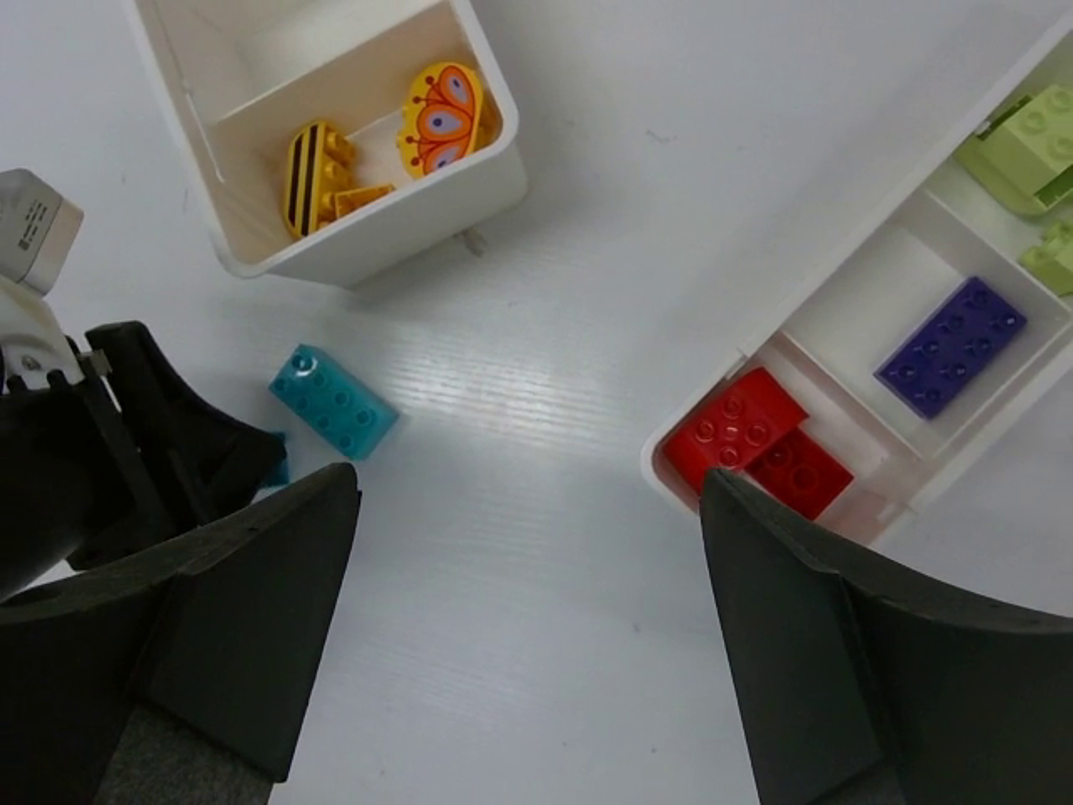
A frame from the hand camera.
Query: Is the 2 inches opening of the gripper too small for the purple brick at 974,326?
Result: No.
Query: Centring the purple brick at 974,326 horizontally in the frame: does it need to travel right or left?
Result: Left.
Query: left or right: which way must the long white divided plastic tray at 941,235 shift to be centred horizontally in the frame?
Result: Left.
